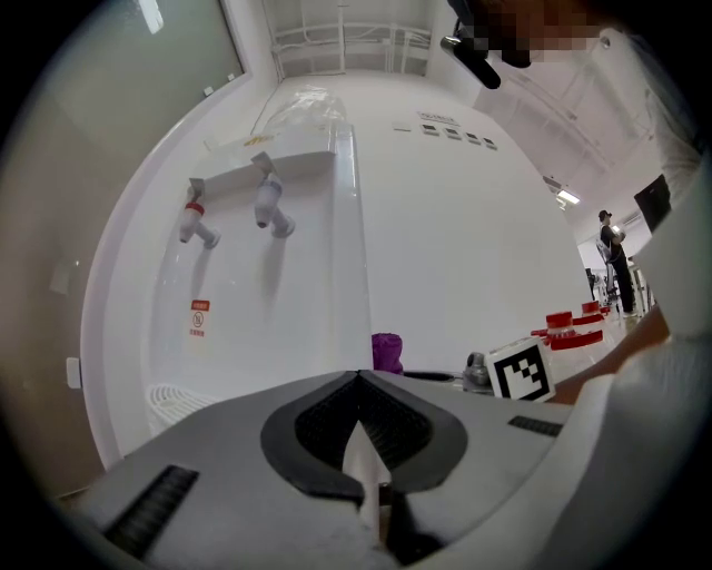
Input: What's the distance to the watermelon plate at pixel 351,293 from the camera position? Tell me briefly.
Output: This photo doesn't show any watermelon plate.
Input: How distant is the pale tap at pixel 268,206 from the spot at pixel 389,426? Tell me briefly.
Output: Around 7.5 inches, point to point.
